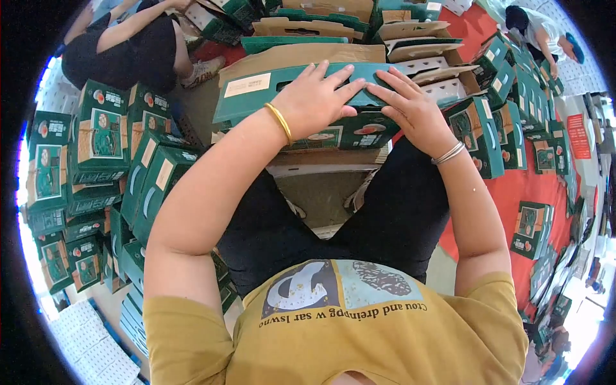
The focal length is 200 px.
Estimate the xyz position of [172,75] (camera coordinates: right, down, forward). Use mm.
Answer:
(-691, -552, 577)

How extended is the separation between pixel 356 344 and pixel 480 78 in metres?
1.101

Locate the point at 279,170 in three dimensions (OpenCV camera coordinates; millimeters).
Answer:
(-112, -65, 498)

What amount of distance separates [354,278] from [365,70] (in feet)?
1.106

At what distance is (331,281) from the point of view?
0.751 ft

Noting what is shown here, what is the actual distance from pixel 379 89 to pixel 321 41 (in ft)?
1.107

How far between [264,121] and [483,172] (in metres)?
0.775

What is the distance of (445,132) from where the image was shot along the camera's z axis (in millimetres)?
237

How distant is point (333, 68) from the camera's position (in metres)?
0.273

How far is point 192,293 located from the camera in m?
0.156

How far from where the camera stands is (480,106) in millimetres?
522

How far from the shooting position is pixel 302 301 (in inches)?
7.72

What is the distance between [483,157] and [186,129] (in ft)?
4.098

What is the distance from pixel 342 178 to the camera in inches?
30.11

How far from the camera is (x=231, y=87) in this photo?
0.899 ft

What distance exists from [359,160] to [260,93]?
0.308 meters

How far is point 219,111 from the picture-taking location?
26.4 centimetres

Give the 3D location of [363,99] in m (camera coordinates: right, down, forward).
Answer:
(0.058, -0.137, 0.255)
